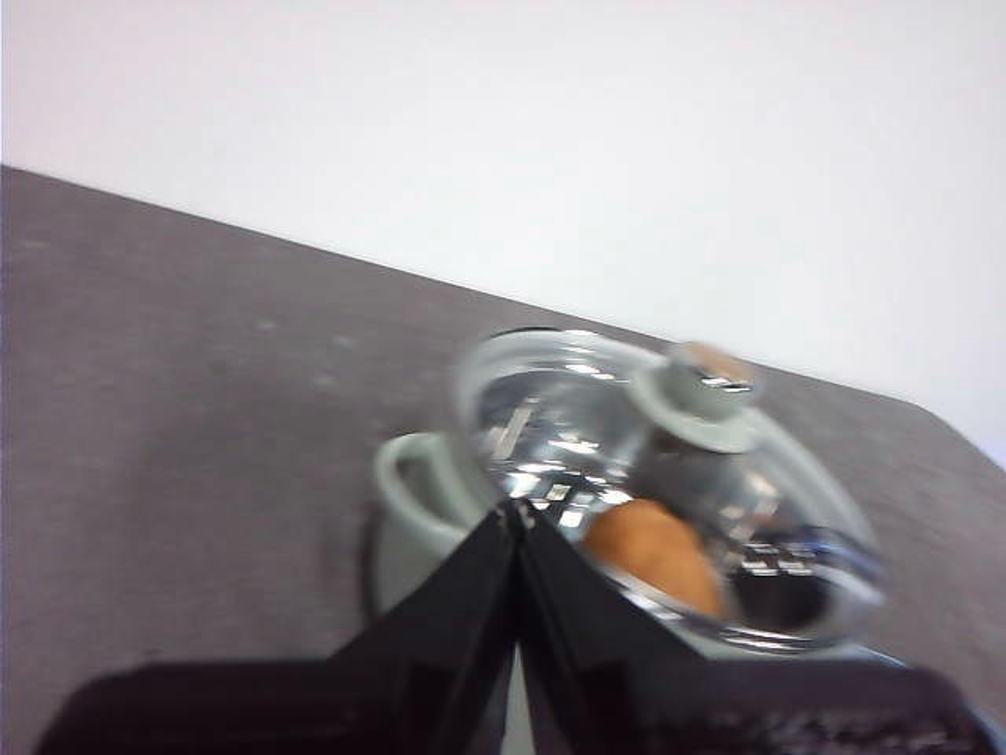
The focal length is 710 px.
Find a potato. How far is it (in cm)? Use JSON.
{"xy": [659, 554], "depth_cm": 36.2}
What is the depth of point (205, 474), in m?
0.433
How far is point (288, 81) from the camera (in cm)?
69.6
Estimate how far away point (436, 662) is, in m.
0.073
